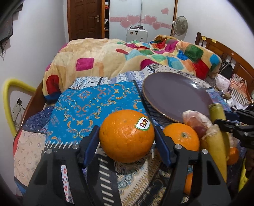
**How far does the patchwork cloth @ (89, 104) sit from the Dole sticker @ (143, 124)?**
about 139 mm

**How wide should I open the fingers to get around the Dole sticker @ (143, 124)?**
about 14 mm

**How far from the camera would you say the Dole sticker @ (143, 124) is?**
about 97 mm

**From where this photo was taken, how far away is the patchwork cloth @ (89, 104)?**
about 195 mm

